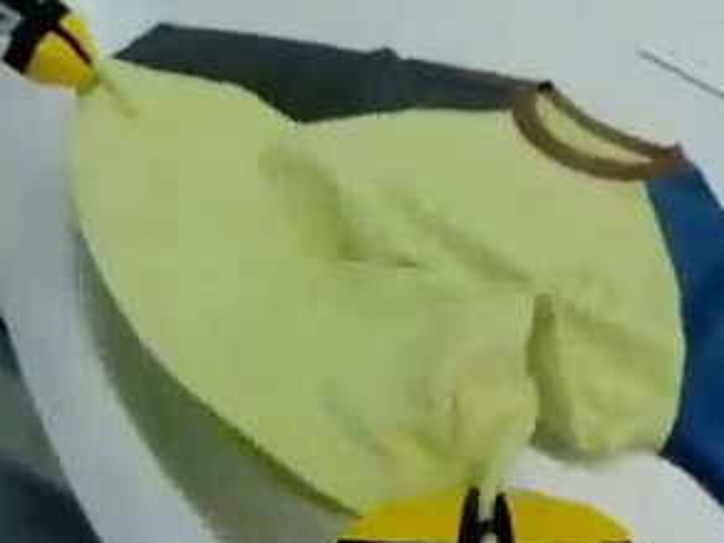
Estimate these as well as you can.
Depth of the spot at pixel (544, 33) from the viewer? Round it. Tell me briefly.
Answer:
I'd say 45 cm.
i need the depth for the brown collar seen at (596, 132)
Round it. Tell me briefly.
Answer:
35 cm, roughly.
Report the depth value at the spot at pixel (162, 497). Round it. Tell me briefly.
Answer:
It's about 24 cm away.
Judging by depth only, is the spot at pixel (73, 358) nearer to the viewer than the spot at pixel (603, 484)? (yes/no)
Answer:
no
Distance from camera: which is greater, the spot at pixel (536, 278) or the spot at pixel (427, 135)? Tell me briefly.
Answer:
The spot at pixel (427, 135) lies farther out.
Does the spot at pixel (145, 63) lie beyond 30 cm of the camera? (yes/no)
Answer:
yes
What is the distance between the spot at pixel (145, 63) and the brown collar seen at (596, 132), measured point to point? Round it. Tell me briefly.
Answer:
Roughly 46 cm in a straight line.
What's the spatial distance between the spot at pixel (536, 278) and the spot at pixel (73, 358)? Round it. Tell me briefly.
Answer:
~29 cm
